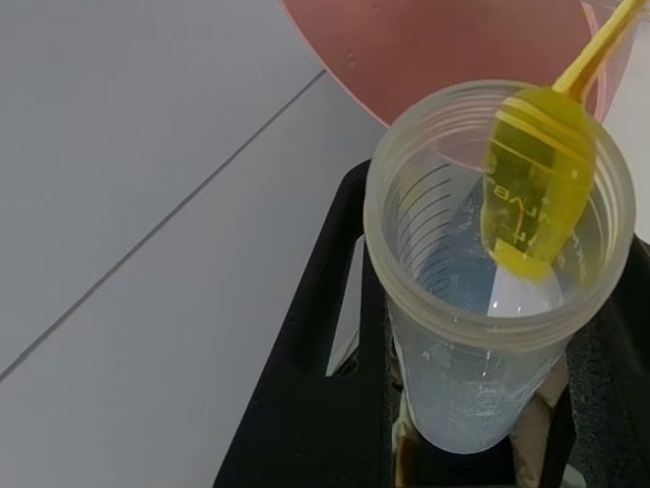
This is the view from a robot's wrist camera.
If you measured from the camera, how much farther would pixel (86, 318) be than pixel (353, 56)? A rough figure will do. 11 centimeters
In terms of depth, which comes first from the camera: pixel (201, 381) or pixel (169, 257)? pixel (169, 257)
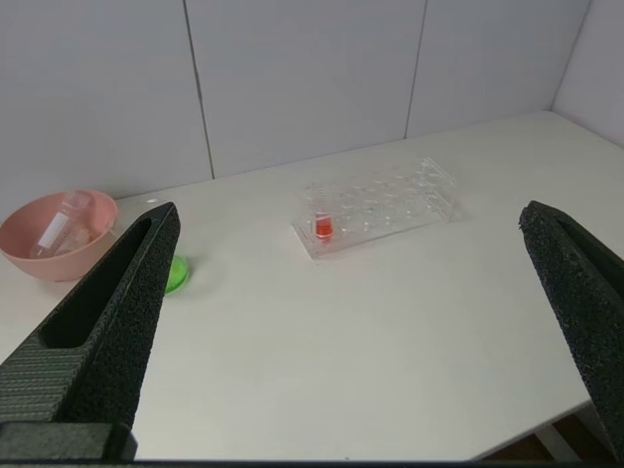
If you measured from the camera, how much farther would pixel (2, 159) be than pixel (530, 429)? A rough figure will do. 18 centimeters
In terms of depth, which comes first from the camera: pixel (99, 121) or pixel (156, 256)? pixel (156, 256)
